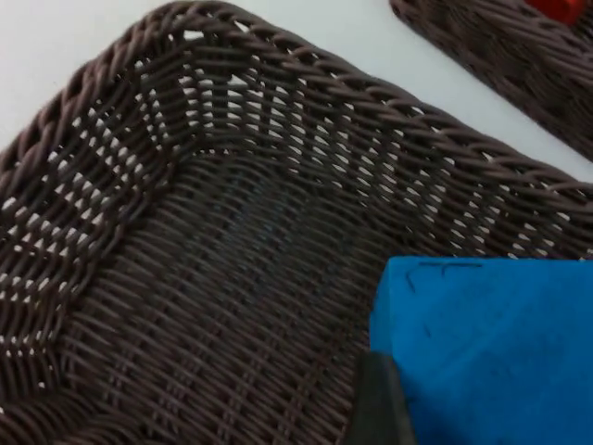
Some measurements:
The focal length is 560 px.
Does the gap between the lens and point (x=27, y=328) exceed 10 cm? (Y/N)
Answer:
Y
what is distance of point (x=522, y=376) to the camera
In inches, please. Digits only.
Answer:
4.3
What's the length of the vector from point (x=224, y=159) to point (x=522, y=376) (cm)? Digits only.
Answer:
18.6
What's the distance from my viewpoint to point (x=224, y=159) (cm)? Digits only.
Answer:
26.6
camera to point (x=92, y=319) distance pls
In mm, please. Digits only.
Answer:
230
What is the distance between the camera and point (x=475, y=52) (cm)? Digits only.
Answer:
29.5
